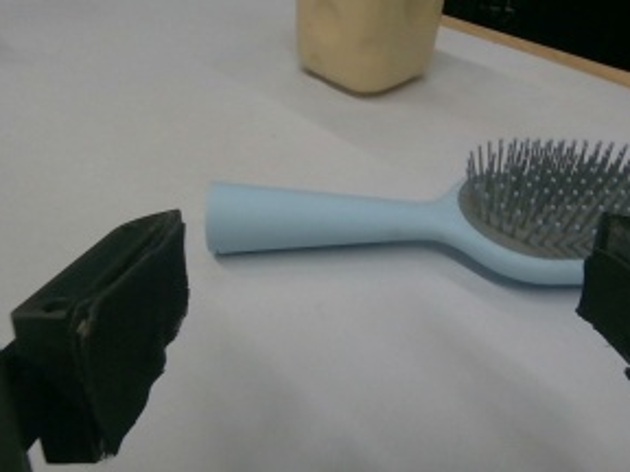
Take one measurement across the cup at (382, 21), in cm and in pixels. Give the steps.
True size ≈ 9.8 cm
Edges: (298, 21), (438, 21)
Apparent size = 438 - 298 = 140 px
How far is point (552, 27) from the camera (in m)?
1.862
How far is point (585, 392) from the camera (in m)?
0.165
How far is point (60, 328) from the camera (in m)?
0.059
